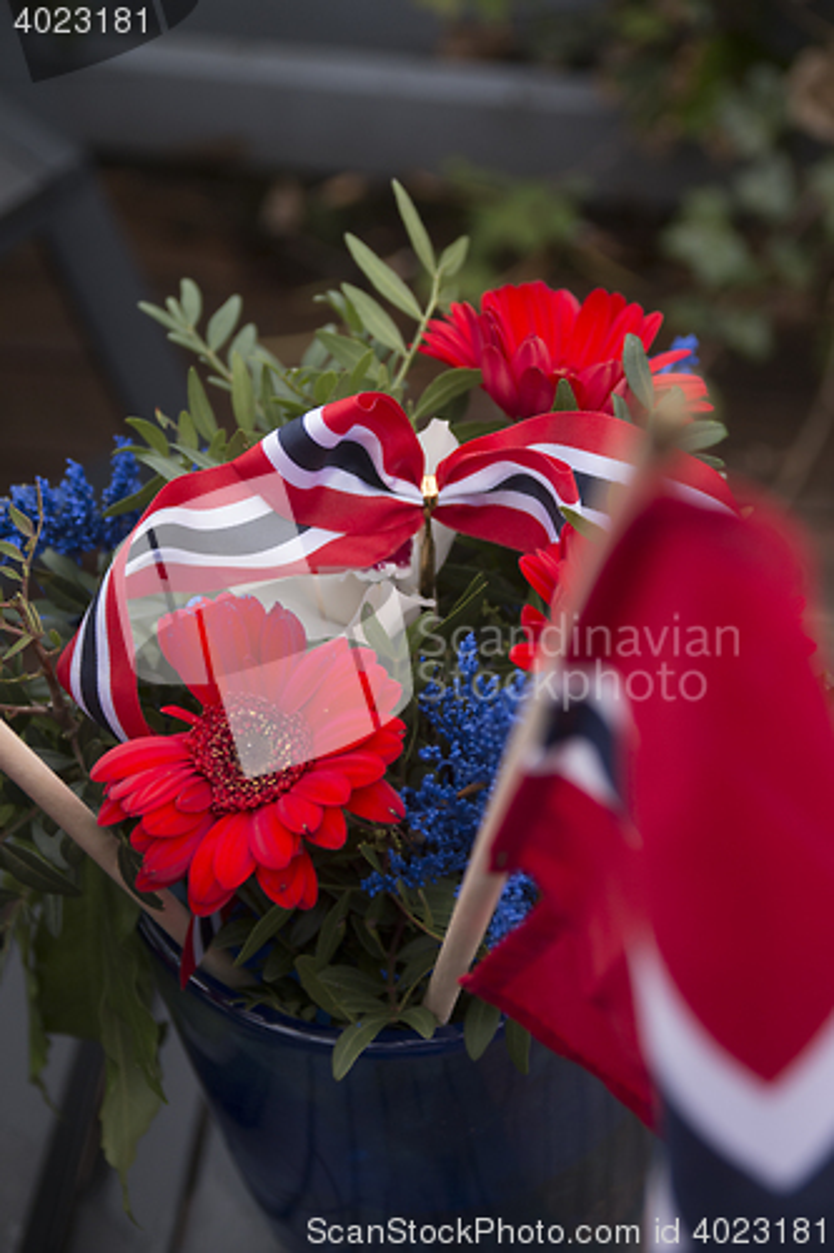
will need to grip the red flower petal at pixel 141,755, how wide is it
Tell me briefly.

Best guess: 8 mm.

Determine the length of the ribbon bow at pixel 344,514. Tell me briefly.

Around 206 mm long.

Quick check: width of the red gerbera flower at pixel 256,755? Tell me briefly.

88 mm or so.

